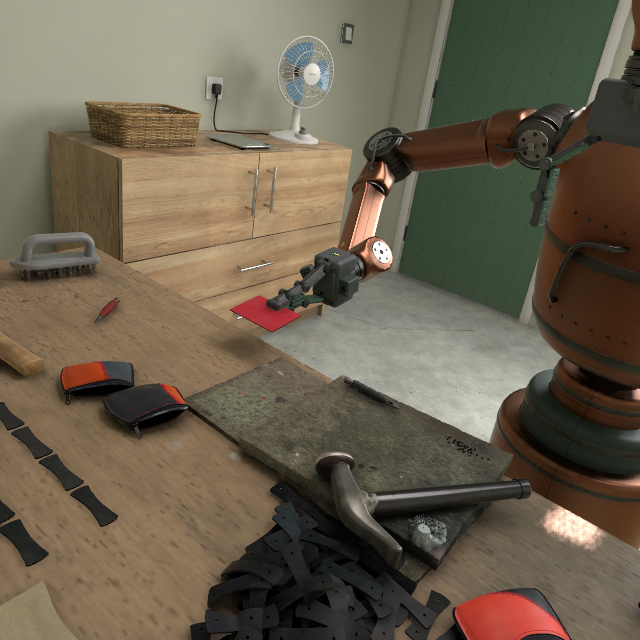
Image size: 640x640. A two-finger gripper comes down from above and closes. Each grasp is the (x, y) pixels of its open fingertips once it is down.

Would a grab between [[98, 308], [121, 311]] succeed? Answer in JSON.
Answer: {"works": true}

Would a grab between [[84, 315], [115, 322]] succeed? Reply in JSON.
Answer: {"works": true}

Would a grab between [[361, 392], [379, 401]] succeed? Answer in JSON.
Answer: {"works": false, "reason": "too_narrow"}

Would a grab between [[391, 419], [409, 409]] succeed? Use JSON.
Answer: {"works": false, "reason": "slips"}

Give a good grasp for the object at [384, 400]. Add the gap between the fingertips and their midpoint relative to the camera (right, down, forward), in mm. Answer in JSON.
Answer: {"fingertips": [[365, 403], [383, 393]], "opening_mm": 43, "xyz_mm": [80, 115, 839]}

